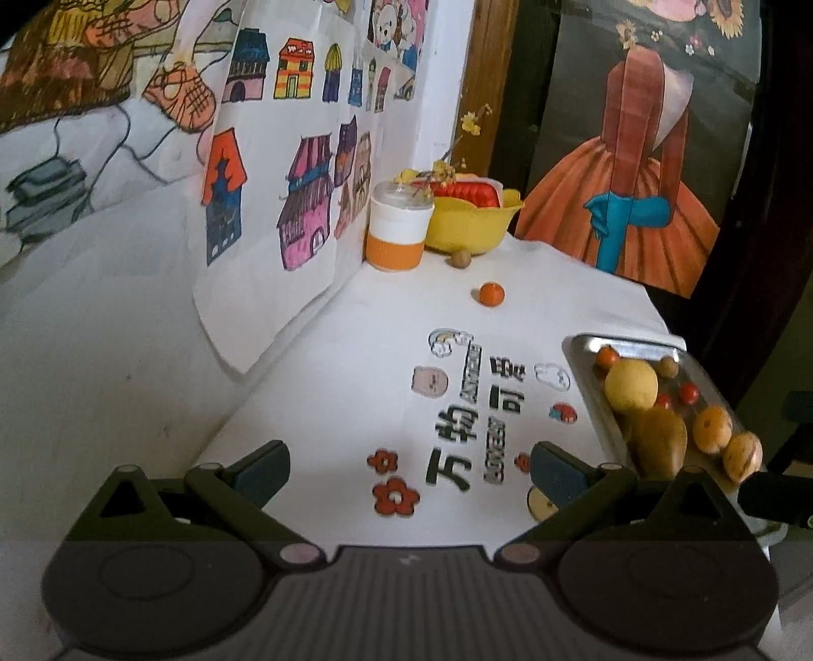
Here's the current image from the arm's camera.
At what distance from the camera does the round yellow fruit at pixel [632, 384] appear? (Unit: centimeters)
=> Maybe 30.4 cm.
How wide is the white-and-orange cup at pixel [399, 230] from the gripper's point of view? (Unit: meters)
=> It's about 0.076 m across.
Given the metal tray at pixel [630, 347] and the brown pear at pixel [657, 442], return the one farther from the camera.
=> It would be the metal tray.
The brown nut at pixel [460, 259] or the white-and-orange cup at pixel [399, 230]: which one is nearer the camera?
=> The white-and-orange cup is nearer the lens.
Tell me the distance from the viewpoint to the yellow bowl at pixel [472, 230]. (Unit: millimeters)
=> 521 mm.
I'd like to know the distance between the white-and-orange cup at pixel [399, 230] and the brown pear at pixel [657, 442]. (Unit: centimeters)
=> Around 37.3 cm.
